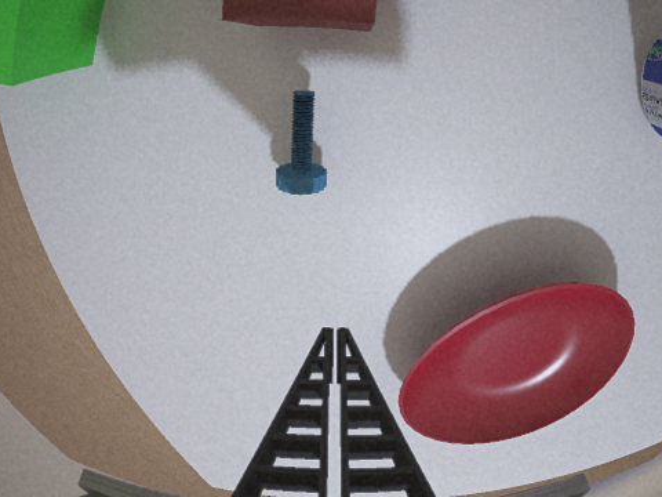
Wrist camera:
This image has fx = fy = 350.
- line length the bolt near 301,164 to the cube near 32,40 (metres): 0.140
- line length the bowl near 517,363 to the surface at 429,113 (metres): 0.202
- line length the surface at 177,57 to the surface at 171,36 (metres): 0.011
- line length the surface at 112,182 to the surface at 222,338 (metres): 0.134
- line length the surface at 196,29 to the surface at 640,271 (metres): 0.322
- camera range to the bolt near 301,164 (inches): 6.0
